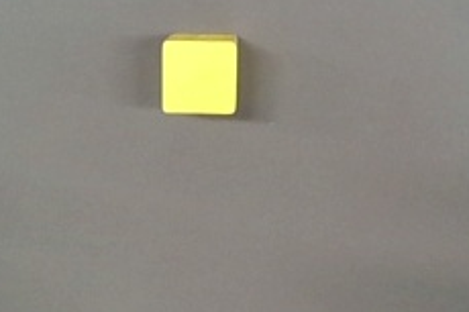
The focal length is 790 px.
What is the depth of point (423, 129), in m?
0.58
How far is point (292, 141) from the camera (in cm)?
59.0
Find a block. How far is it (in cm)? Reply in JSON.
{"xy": [200, 76], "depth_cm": 52.9}
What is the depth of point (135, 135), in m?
0.59
